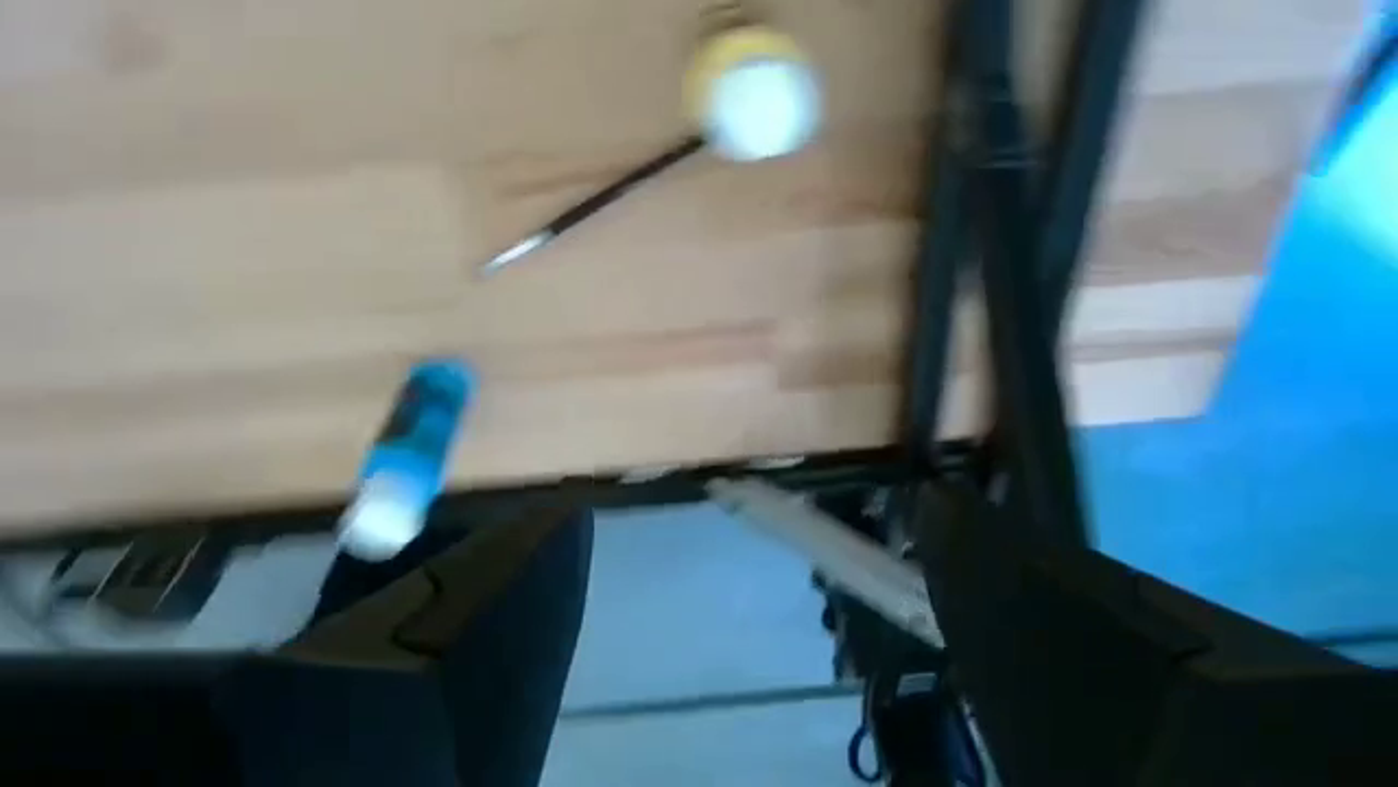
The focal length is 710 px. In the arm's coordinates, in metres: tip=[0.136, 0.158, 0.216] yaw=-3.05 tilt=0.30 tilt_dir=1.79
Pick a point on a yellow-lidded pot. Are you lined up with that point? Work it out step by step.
Yellow-lidded pot: pixel (752, 99)
Going straight down, the gripper lands at: (701, 95)
Error right in the picture ≈ 0.011 m
Error up in the picture ≈ 0.023 m
Picture right, in the arm's axes = (cos(yaw), sin(yaw)) = (cos(-3.05), sin(-3.05)) = (-0.996, -0.091)
Picture up, in the arm's axes = (-sin(yaw), cos(yaw)) = (0.091, -0.996)
Move = error right × picture right + error up × picture up = 0.011 × (-0.996, -0.091) + 0.023 × (0.091, -0.996) = (-0.009, -0.024) m
New position = tip + move = (0.136, 0.158) + (-0.009, -0.024) = (0.127, 0.134) m
Length of the move = √((-0.009)² + (-0.024)²) = 0.026 m
Lined up (within 0.02 m)? 0.026 ≥ 0.02, so no
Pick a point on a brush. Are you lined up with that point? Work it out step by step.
Brush: pixel (601, 197)
Going straight down, the gripper lands at: (701, 95)
Error right in the picture ≈ -0.044 m
Error up in the picture ≈ -0.042 m
Picture right, in the arm's axes = (cos(yaw), sin(yaw)) = (cos(-3.05), sin(-3.05)) = (-0.996, -0.091)
Picture up, in the arm's axes = (-sin(yaw), cos(yaw)) = (0.091, -0.996)
Move = error right × picture right + error up × picture up = -0.044 × (-0.996, -0.091) + (-0.042) × (0.091, -0.996) = (0.040, 0.046) m
New position = tip + move = (0.136, 0.158) + (0.040, 0.046) = (0.176, 0.204) m
Length of the move = √(0.040² + 0.046²) = 0.061 m
Lined up (within 0.02 m)? 0.061 ≥ 0.02, so no
